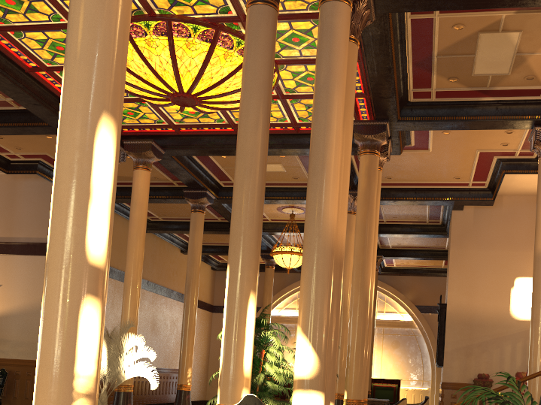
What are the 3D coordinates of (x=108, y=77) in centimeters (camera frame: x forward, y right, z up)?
(404, -93, 69)

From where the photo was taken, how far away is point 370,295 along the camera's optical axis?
40.3 ft

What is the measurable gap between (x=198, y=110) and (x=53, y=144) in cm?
550

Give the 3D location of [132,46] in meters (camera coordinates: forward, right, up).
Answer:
(10.30, -2.02, 2.18)

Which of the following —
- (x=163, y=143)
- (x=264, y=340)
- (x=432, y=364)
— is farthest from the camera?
(x=432, y=364)

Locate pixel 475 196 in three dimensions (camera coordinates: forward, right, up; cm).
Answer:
(1646, 511, 16)

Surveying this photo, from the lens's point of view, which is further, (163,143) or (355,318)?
(163,143)

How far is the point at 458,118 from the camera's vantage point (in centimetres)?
1187

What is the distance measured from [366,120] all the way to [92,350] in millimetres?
9164

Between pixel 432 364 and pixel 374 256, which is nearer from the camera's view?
pixel 374 256

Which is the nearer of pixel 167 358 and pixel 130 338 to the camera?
pixel 130 338

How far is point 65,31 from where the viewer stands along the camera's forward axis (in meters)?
10.7

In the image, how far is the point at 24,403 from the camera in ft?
53.3

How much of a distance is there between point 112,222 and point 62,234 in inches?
12.1

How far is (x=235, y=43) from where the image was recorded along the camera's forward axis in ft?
33.5

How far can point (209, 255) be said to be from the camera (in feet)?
86.1

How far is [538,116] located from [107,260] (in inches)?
379

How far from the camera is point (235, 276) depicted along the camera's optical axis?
7.07 metres

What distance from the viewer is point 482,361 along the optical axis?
16.2m

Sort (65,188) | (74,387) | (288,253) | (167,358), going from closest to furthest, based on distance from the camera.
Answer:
1. (74,387)
2. (65,188)
3. (288,253)
4. (167,358)

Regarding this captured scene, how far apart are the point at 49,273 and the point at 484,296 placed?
48.3 ft

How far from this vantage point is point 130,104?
1308 centimetres

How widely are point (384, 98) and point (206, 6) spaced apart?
10.8 ft
